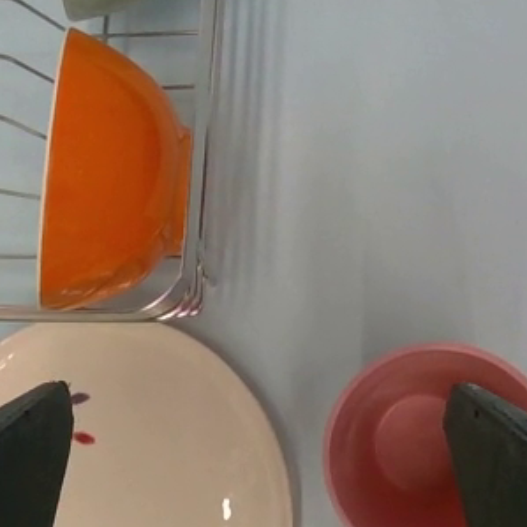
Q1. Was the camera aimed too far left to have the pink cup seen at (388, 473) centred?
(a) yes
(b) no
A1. (a)

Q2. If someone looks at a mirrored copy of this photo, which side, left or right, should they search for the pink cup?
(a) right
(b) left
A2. (b)

